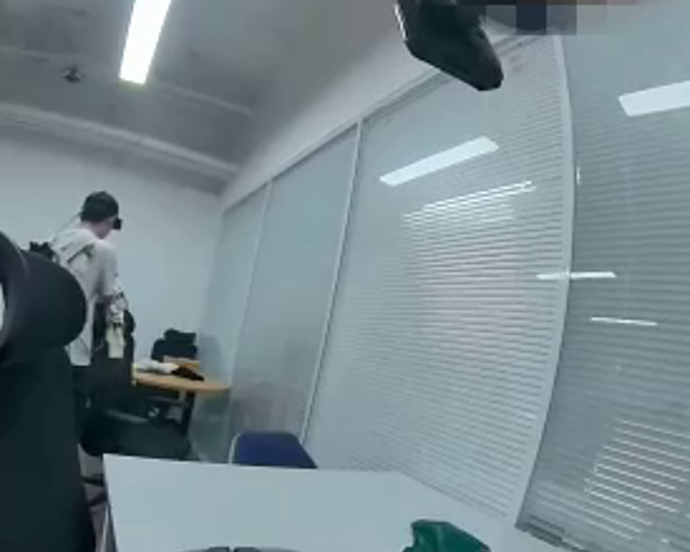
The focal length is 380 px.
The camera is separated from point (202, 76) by 349.2 centimetres.
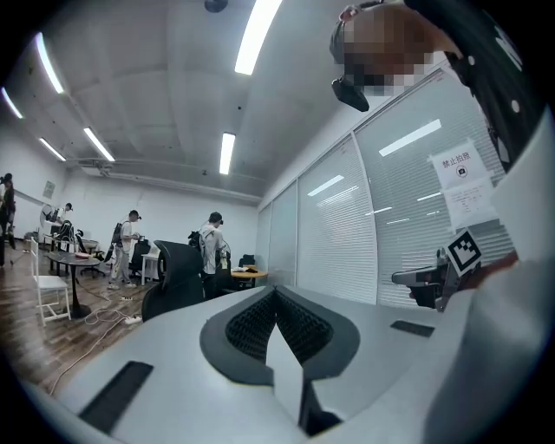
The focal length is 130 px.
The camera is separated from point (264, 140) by 271.2 centimetres.
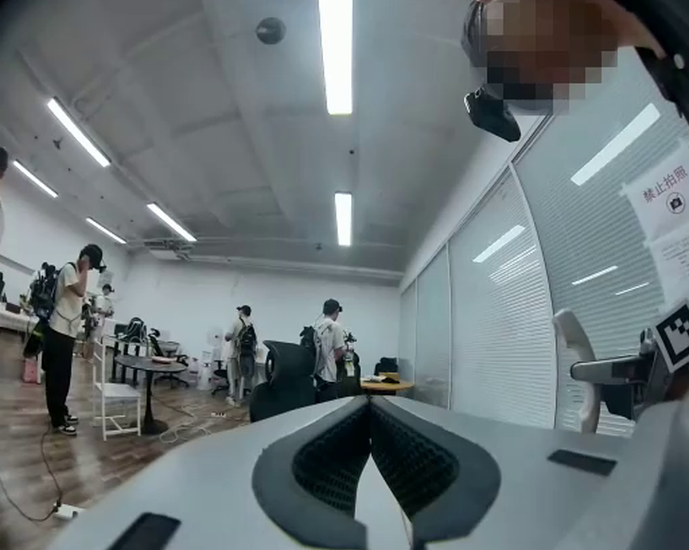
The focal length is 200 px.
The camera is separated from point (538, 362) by 66.7 centimetres.
